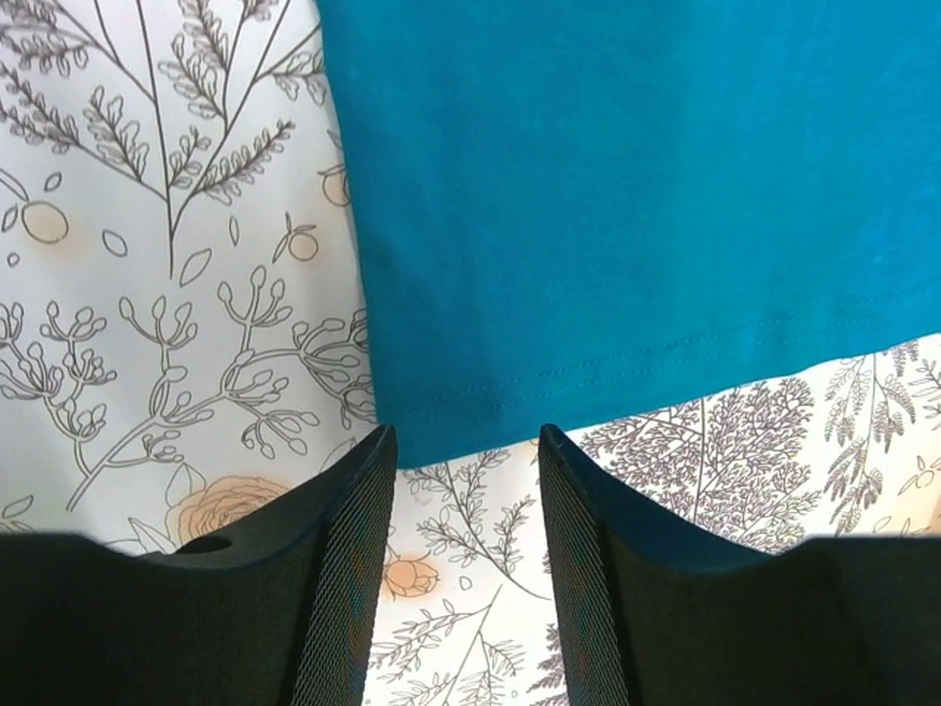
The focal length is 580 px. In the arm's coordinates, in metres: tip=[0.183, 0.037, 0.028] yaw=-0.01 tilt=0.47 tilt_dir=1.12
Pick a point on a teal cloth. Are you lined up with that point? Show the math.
Teal cloth: pixel (632, 206)
Where the gripper would land: (453, 401)
Gap right in the picture ≈ 0.047 m
Gap up in the picture ≈ 0.052 m
Picture right, in the arm's axes = (cos(yaw), sin(yaw)) = (cos(-0.01), sin(-0.01)) = (1.000, -0.010)
Picture up, in the arm's axes = (-sin(yaw), cos(yaw)) = (0.010, 1.000)
Move = gap right × picture right + gap up × picture up = 0.047 × (1.000, -0.010) + 0.052 × (0.010, 1.000) = (0.048, 0.052) m
Goal = tip + move = (0.183, 0.037) + (0.048, 0.052) = (0.231, 0.089) m
Length of the move = √(0.048² + 0.052²) = 0.071 m
Lined up (within 0.02 m)? 0.071 ≥ 0.02, so no
